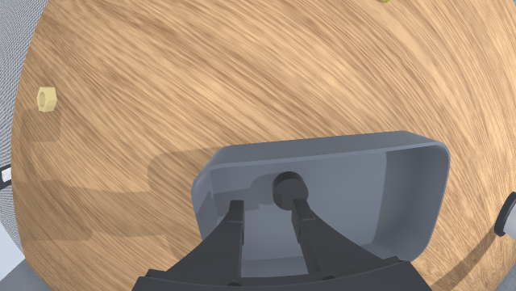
Q1. relative position of the nut at pixel (49, 99) wrt fingertips in gripper coords
[1] 0.221 metres to the left, 0.087 metres down and 0.032 metres forward
[2] 0.221 metres to the right, 0.087 metres down and 0.032 metres forward
[3] 0.221 metres to the left, 0.087 metres up and 0.032 metres forward
[4] 0.221 metres to the right, 0.087 metres up and 0.032 metres forward
A1. 3

Q2. how much to nudge the hand left or right for the spot at pixel (473, 56)
[1] 0.232 metres to the left
[2] 0.232 metres to the right
A2. 2

Q3. In the image, to point at the spot at pixel (473, 56), up or down for the end effector?
[1] down
[2] up
A3. 2

Q4. Are the gripper fingertips closer than 0.035 metres to the cap at pixel (288, 189)?
[1] No
[2] Yes
A4. 2

Q5. If I want the fingers aimed exactly at the spot at pixel (314, 131), how do I shift them without going forward?
[1] 0.036 metres to the right and 0.047 metres up
[2] 0.036 metres to the left and 0.047 metres up
[3] 0.036 metres to the right and 0.047 metres down
[4] 0.036 metres to the left and 0.047 metres down
A5. 1

Q6. Starting from the current fingertip position, how should the arm move in the gripper frame to reach the spot at pixel (270, 89)?
[1] 0.003 metres to the right, 0.076 metres up and 0.032 metres forward
[2] 0.003 metres to the right, 0.076 metres down and 0.032 metres forward
A6. 1

Q7. Lateral offset, tool tip to the tray at pixel (339, 192)?
[1] 0.061 metres to the right
[2] 0.061 metres to the left
A7. 1

Q8. how far ahead of the gripper tips is the tray at pixel (339, 192) along its axis
[1] 0.025 metres
[2] 0.012 metres
A8. 1

